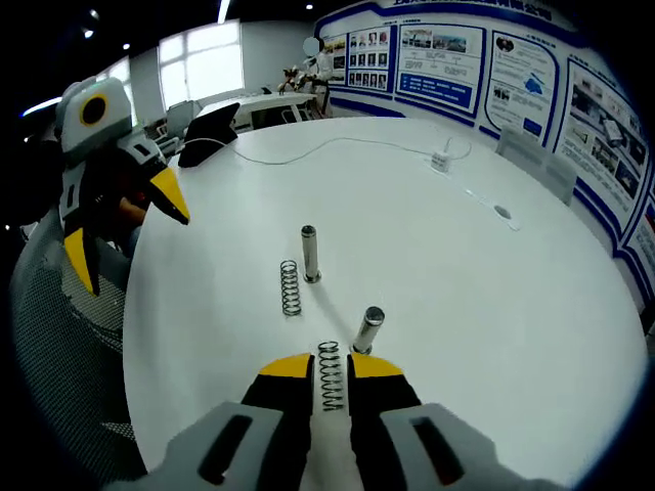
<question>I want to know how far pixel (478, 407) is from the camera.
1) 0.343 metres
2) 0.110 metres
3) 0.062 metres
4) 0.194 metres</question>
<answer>2) 0.110 metres</answer>
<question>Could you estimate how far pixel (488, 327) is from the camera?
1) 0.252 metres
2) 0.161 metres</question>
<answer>2) 0.161 metres</answer>
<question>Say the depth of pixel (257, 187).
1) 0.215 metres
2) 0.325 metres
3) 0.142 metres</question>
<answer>2) 0.325 metres</answer>
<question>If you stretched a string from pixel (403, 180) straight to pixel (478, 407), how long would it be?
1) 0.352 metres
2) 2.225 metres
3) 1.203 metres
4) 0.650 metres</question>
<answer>1) 0.352 metres</answer>
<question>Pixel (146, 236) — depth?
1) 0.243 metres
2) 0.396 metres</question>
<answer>1) 0.243 metres</answer>
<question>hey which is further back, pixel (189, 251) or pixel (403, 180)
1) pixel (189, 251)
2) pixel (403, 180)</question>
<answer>2) pixel (403, 180)</answer>
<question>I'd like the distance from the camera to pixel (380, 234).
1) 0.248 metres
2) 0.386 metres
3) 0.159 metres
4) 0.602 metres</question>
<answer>1) 0.248 metres</answer>
